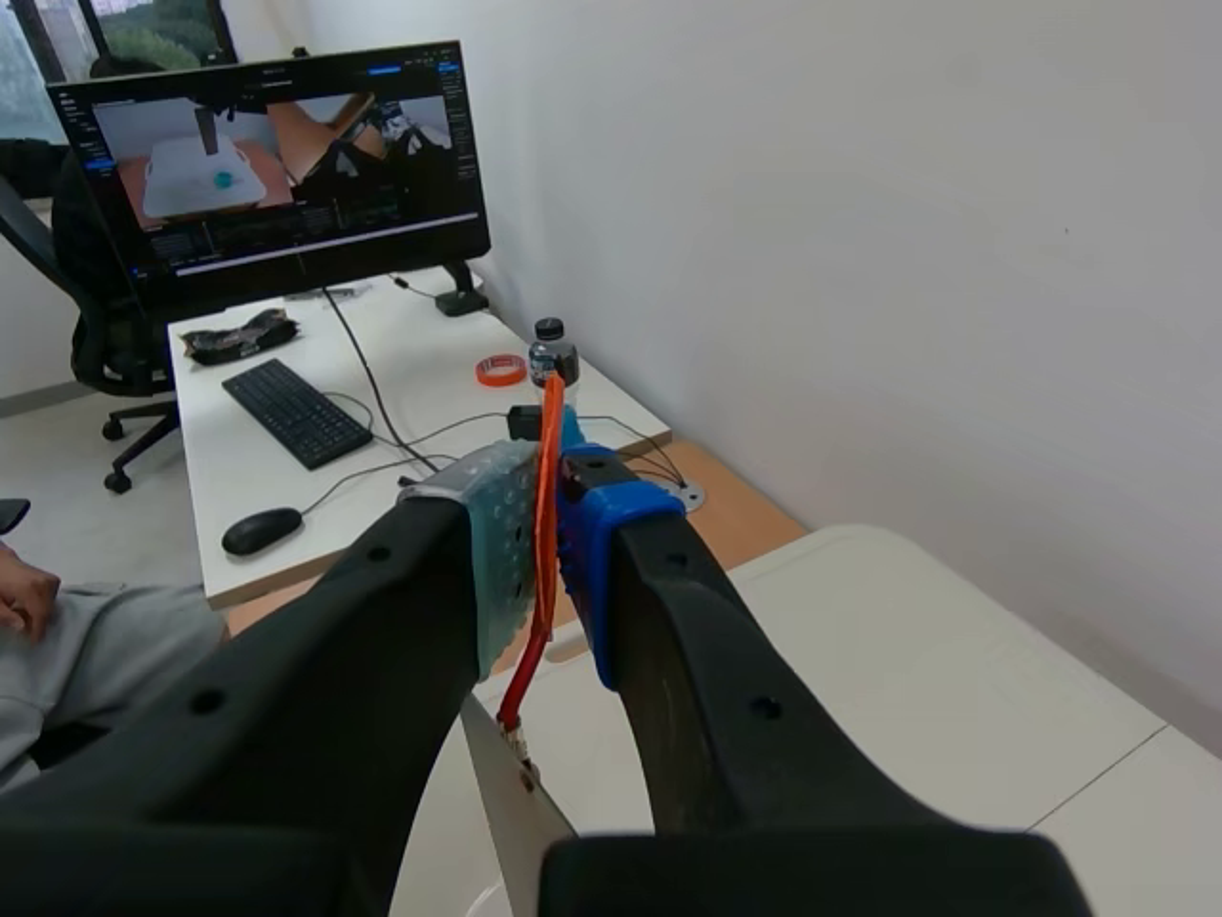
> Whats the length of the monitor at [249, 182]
about 60.9 cm
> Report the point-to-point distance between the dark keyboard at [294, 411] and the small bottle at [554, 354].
about 55.3 cm
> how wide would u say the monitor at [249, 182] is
about 36.8 cm
